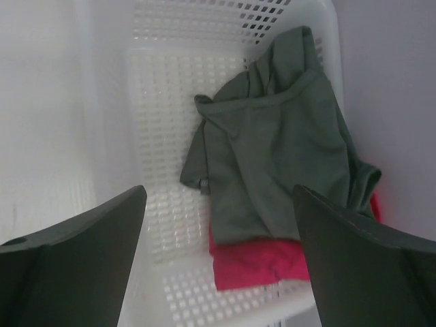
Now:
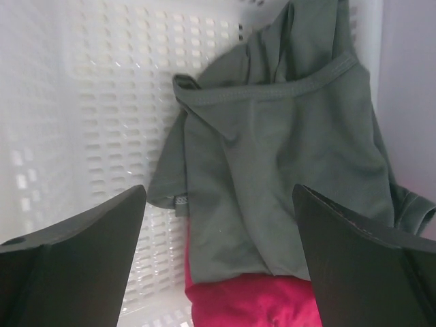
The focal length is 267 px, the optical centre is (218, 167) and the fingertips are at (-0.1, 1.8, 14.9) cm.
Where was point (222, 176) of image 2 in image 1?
[231, 163]
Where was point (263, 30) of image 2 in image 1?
[257, 61]
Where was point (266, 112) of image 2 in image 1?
[259, 116]
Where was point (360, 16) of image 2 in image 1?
[324, 43]
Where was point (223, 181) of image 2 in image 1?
[232, 166]
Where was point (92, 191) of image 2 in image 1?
[144, 175]
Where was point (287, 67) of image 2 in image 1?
[275, 84]
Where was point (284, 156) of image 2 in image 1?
[275, 145]
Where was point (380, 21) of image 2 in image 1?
[338, 45]
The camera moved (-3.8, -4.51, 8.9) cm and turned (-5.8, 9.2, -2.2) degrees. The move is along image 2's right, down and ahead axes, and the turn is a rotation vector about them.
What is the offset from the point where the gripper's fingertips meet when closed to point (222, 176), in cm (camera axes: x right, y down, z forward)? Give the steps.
In image 1: (231, 163)
Lens distortion: small
Corrected for the turn = (231, 163) rotated by (5.8, -9.2, 2.2) degrees = (189, 135)
Shift in y = 135 − 176 = -41 px
Pixels from centre = 135 − 167 = -32 px
Depth = (focal length × move down − pixels from centre × move ahead) ÷ shift = (267 × (-4.51) − (-32) × 8.9) ÷ (-41) = (-1204.17 − (-284.8)) ÷ (-41) = -919.37 ÷ (-41) = 22.4 cm
Right of the camera = (x − centre x) × depth ÷ focal length = (222 − 218) × 22.4 ÷ 267 = 0.3 cm
Down from the camera = (y − centre y) × depth ÷ focal length = (176 − 167) × 22.4 ÷ 267 = 0.8 cm
From the fingertips = (right, down, depth) − fingertips = (0.3, 0.8, 22.4) − (-0.1, 1.8, 14.9) = (0.4, -1.0, 7.5) cm
Is that point where the fingertips would close? no
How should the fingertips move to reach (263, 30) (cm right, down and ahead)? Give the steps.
In image 1: (257, 61)
Lens distortion: small
Corrected for the turn = (257, 61) rotated by (5.8, -9.2, 2.2) degrees = (219, 31)
Shift in x = 219 − 263 = -44 px
Pixels from centre = 219 − 218 = 1 px
Depth = (focal length × move right − pixels from centre × move ahead) ÷ shift = (267 × (-3.8) − 1 × 8.9) ÷ (-44) = (-1014.6 − 8.9) ÷ (-44) = -1023.5 ÷ (-44) = 23.3 cm
Right of the camera = (x − centre x) × depth ÷ focal length = (263 − 218) × 23.3 ÷ 267 = 3.9 cm
Down from the camera = (y − centre y) × depth ÷ focal length = (30 − 167) × 23.3 ÷ 267 = -12.0 cm
From the fingertips = (right, down, depth) − fingertips = (3.9, -12.0, 23.3) − (-0.1, 1.8, 14.9) = (4.0, -13.8, 8.4) cm
Is that point where the fingertips would close? no
